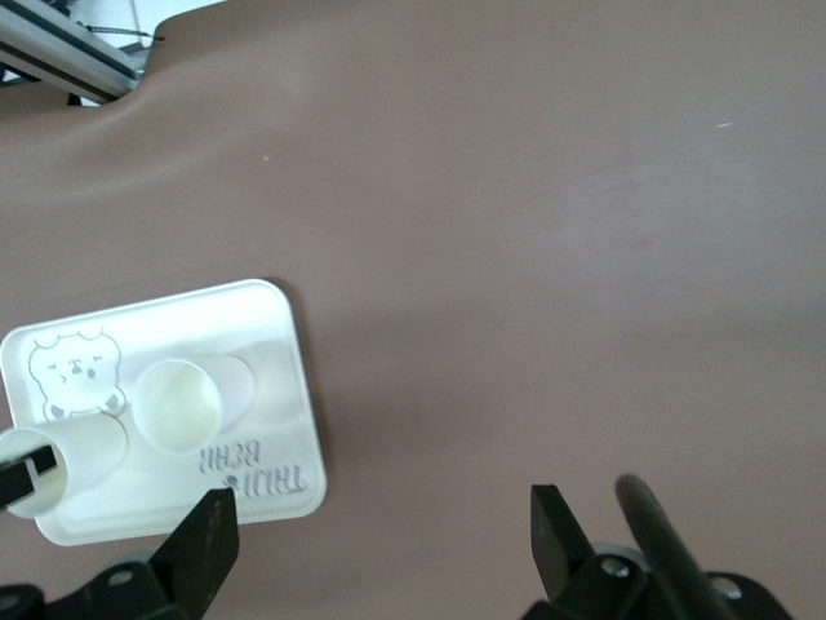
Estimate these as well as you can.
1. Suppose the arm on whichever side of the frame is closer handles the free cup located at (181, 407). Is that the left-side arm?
Yes
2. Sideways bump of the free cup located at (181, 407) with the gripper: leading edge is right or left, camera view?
Left
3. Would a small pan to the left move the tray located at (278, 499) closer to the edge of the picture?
No
